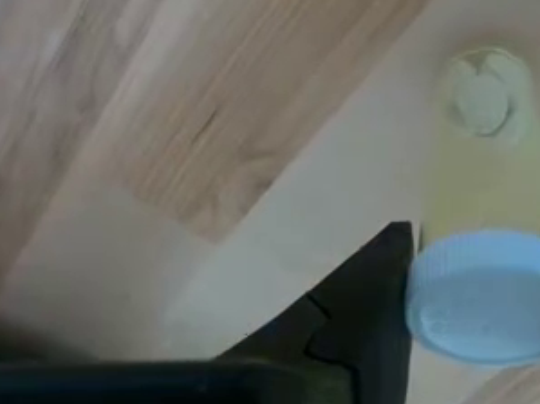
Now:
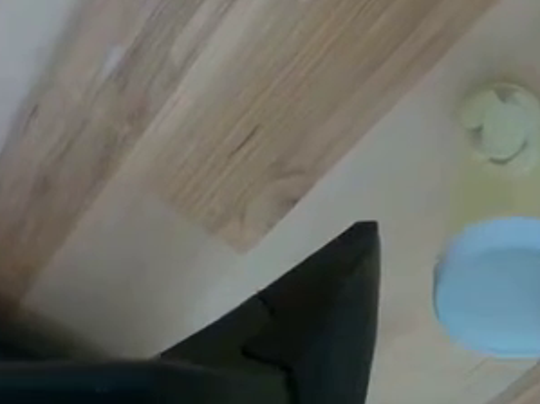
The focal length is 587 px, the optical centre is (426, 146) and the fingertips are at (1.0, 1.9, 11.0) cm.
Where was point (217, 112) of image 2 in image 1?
[174, 94]
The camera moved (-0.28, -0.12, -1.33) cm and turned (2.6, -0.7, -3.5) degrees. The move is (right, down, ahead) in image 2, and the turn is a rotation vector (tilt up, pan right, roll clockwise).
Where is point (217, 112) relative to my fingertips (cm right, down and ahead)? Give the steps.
In image 1: (174, 94)
Lens distortion: small
With the camera's turn undone = (174, 94) rotated by (-2.6, 0.7, 3.5) degrees = (186, 106)
Disparity in x = 186 - 217 = -31 px
Pixels from centre = 186 - 426 = -240 px
Depth = (focal length * move right - pixels from centre * move ahead) / disparity = (587 * (-0.28) - (-240) * (-1.33)) / (-31) = (-164.36 - 319.2) / (-31) = -483.56 / (-31) = 15.6 cm
Right of the camera = (x - centre x) * depth / focal length = (217 - 426) * 15.6 / 587 = -5.6 cm
Down from the camera = (y - centre y) * depth / focal length = (112 - 146) * 15.6 / 587 = -0.9 cm
Offset = (right, down, depth) - fingertips = (-5.6, -0.9, 15.6) - (1.0, 1.9, 11.0) = (-6.6, -2.8, 4.6) cm
Would the fingertips close on that exact spot? no
